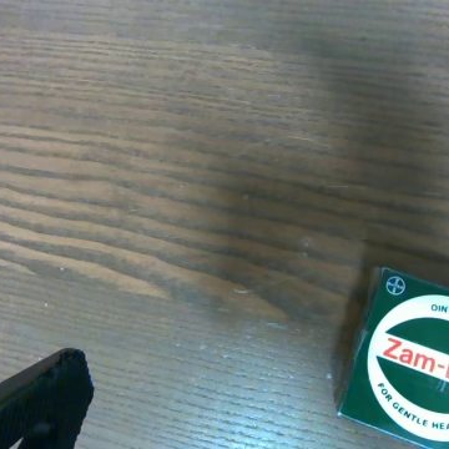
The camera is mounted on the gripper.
In the direction the fingers point, how far is the small green Zam-Buk box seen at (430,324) ahead of the jaws? Use a full sentence.
Answer:
Along where the gripper points, the separation between its tips and the small green Zam-Buk box is 0.059 m.
In the left-right direction, how far is the small green Zam-Buk box from the fingers? Use a full sentence.
Answer:
Measured sideways from the fingers, the position of the small green Zam-Buk box is 0.066 m right.
